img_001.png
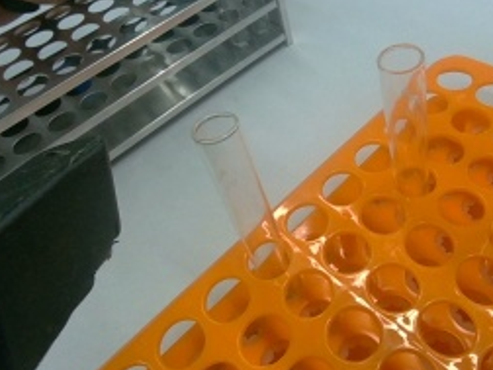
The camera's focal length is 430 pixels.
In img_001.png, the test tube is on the right.
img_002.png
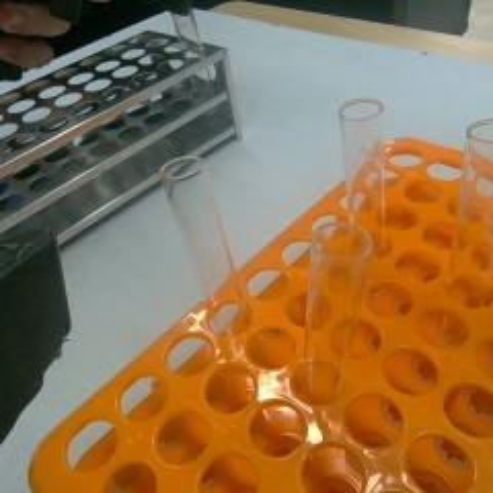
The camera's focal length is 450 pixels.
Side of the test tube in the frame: right.
